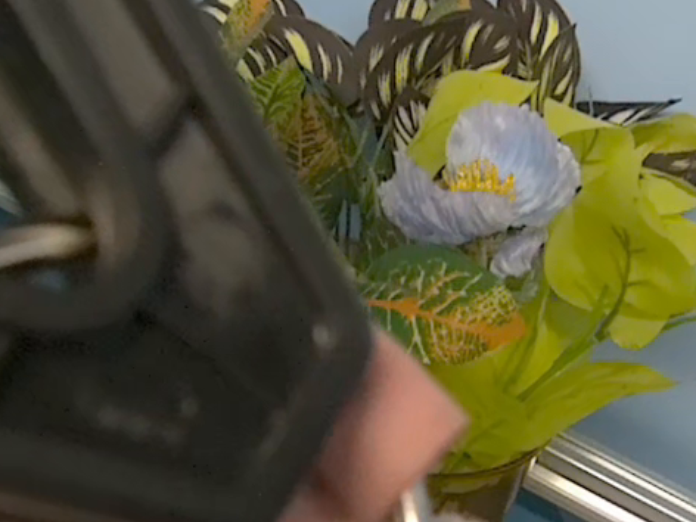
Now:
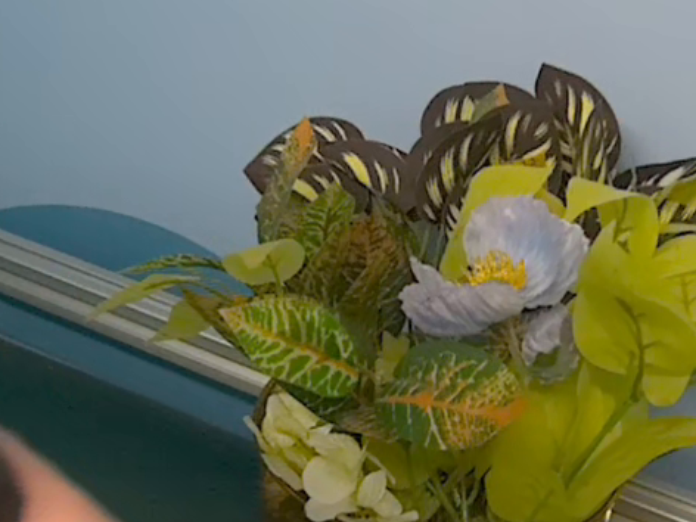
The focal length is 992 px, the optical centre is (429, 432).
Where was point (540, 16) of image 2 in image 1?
out of view
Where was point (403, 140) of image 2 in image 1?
[348, 29]
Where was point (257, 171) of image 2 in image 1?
hidden
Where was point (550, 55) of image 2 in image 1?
out of view
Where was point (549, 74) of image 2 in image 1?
out of view
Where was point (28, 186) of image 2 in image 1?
out of view
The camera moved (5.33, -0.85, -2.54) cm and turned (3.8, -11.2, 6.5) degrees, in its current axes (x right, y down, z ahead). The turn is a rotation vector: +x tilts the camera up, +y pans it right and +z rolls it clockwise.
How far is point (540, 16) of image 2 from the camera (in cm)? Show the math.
Match in image 1: out of view, so can't triangulate
Depth ≈ 51.8 cm
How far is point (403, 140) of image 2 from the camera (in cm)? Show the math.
Match in image 1: (348, 29)
Lens distortion: small, but non-square pixels can throw off triangulation
Depth ≈ 58.5 cm
